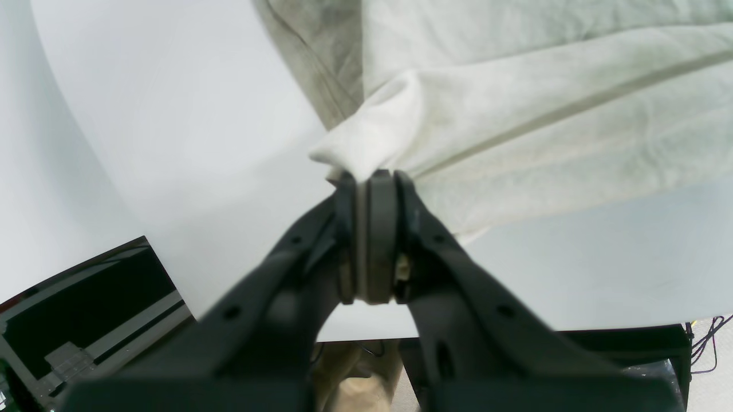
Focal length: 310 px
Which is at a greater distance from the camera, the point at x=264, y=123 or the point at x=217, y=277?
Of the point at x=264, y=123 and the point at x=217, y=277, the camera is farther from the point at x=217, y=277.
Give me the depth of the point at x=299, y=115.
The picture puts the point at x=299, y=115 at a depth of 203 millimeters.
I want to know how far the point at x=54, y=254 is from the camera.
The point at x=54, y=254 lies at roughly 440 millimeters from the camera.
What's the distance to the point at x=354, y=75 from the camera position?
In camera coordinates, the point at x=354, y=75 has a depth of 171 millimeters.
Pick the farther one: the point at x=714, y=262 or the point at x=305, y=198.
Seen from the camera, of the point at x=714, y=262 and the point at x=305, y=198 the further one is the point at x=305, y=198.
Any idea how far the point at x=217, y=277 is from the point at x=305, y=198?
The point at x=305, y=198 lies at a distance from the point at x=217, y=277 of about 159 millimeters.
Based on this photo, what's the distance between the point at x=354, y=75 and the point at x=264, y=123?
The distance separating the point at x=354, y=75 and the point at x=264, y=123 is roughly 82 millimeters.
